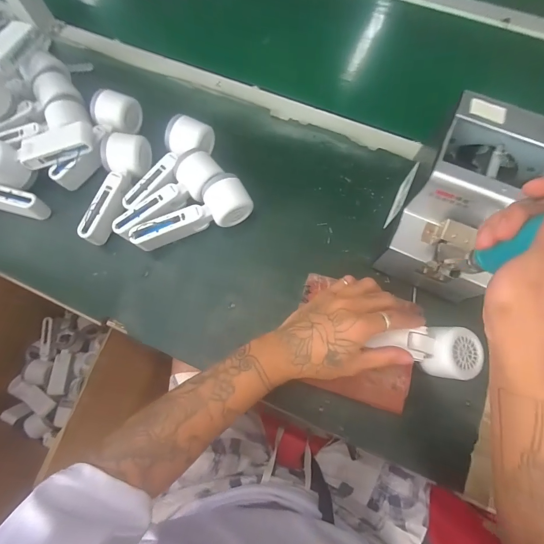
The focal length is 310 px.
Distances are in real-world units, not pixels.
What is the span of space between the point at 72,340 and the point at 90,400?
39.9 cm

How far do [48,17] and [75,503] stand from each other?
2.503 feet

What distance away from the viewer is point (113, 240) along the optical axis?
45.5cm

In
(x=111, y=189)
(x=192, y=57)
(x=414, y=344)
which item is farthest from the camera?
(x=192, y=57)

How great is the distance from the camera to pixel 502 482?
0.924ft

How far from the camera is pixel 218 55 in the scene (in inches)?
67.89

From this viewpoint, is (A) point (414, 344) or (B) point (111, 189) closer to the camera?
(A) point (414, 344)

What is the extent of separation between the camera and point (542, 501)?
0.834ft

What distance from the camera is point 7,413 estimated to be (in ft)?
2.452

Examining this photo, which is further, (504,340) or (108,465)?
(108,465)

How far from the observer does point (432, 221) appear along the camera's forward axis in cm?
37.3

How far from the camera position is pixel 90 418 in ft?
1.655

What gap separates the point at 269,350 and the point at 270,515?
227 millimetres

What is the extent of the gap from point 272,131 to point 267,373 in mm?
371

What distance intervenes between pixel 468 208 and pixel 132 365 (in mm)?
560

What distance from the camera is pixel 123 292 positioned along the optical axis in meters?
0.432

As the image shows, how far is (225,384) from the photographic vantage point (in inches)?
12.55

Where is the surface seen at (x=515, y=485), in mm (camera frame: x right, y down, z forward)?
(206, 181, 270)

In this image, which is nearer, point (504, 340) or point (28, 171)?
point (504, 340)

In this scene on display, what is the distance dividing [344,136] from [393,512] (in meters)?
0.587

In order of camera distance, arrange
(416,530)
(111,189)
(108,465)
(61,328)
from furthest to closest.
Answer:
(61,328), (416,530), (111,189), (108,465)

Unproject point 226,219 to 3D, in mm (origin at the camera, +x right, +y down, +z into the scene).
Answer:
(-61, -72, 426)

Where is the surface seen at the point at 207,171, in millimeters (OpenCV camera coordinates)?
(-90, -140, 438)
